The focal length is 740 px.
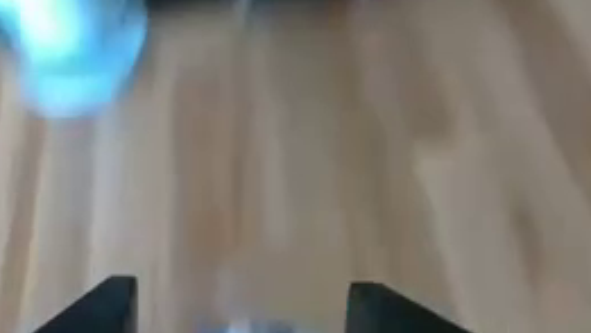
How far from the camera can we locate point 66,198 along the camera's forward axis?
20.46 inches

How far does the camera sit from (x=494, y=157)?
504 millimetres

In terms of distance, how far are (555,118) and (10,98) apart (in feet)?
1.386

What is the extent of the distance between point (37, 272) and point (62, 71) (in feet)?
0.621

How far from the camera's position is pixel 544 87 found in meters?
0.541

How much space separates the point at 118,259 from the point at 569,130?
31.1 cm

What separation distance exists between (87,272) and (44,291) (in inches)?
1.23

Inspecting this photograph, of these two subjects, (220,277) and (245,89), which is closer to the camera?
(220,277)

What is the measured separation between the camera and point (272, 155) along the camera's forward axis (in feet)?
1.725

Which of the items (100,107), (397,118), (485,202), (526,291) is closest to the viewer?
(526,291)

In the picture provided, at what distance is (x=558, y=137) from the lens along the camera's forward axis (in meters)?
0.510

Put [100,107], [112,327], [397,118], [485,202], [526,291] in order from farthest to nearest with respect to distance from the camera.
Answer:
[100,107], [397,118], [485,202], [526,291], [112,327]

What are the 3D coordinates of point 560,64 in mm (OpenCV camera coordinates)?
(185, -72, 555)

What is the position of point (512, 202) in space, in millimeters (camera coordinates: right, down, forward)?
(133, 23, 479)

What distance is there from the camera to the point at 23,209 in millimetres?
517

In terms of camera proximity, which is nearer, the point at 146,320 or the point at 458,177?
the point at 146,320

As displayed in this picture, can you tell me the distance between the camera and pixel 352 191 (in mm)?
497

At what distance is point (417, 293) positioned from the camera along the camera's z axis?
44.4 centimetres

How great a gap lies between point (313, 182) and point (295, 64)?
0.401ft

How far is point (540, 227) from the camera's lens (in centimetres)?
46.6

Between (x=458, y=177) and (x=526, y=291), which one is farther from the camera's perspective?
(x=458, y=177)

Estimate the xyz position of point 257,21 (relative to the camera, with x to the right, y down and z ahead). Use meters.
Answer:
(-0.035, -0.122, 0.627)

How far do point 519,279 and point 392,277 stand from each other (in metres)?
0.071
